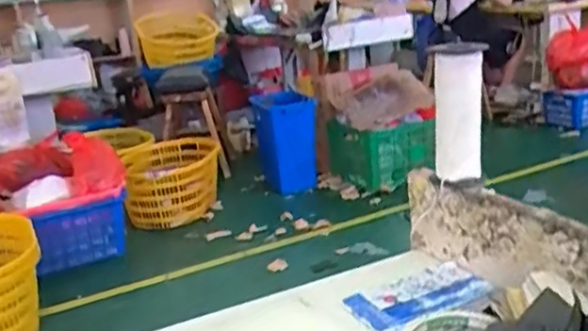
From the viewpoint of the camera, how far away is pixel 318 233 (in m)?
2.796

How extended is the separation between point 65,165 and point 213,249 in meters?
0.680

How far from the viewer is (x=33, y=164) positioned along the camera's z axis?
267.0cm

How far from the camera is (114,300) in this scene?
2.433 metres

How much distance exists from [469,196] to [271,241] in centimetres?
211.9

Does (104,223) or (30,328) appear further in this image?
(104,223)

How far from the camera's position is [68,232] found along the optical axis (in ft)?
8.494

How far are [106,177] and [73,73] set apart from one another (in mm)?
450

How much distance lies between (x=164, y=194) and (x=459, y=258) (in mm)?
2296

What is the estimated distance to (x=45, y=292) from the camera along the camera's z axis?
2373 millimetres

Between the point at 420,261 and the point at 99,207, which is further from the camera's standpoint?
the point at 99,207

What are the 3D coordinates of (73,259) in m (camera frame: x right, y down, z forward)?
(-0.931, 0.397, 2.709)

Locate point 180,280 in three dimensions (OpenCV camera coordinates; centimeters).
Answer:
(-45.2, 45.7, 255.4)

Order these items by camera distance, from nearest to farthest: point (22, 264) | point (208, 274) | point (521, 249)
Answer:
point (521, 249) < point (22, 264) < point (208, 274)

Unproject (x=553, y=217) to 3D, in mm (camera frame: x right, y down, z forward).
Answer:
(230, 46, 567)

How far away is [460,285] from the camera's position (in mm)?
657

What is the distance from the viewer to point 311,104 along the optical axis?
2.981 meters

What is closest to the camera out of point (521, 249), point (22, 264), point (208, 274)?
point (521, 249)

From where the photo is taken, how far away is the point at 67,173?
260.1 cm

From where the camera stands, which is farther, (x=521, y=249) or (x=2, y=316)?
(x=2, y=316)

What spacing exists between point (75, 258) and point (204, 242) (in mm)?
544

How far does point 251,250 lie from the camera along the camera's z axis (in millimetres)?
2674

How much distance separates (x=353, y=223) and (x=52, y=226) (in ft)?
4.091
